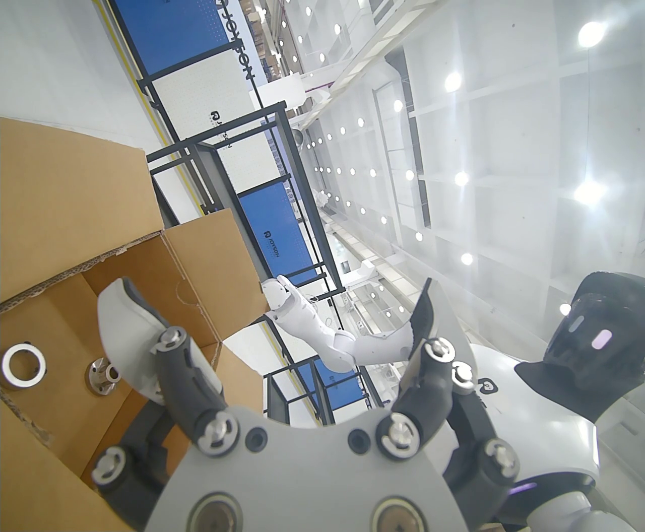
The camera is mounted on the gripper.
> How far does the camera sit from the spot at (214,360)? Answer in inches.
15.9in.
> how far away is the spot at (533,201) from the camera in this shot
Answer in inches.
144.1in.
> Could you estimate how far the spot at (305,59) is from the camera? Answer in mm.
6114mm.
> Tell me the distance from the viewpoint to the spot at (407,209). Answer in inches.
243.7in.
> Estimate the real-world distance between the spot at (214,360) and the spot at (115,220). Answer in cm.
26.1cm.
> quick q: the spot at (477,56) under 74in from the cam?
No.
